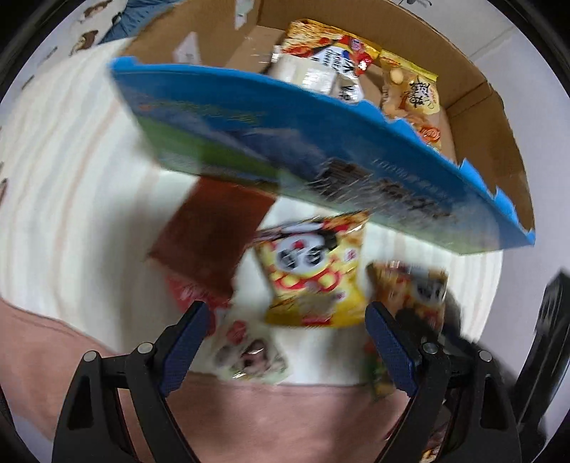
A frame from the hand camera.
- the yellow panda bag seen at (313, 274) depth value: 134 mm
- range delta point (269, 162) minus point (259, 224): -35 mm
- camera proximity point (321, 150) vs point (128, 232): point (321, 150)
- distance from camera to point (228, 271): 133 mm
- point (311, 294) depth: 141 mm
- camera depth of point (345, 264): 135 mm
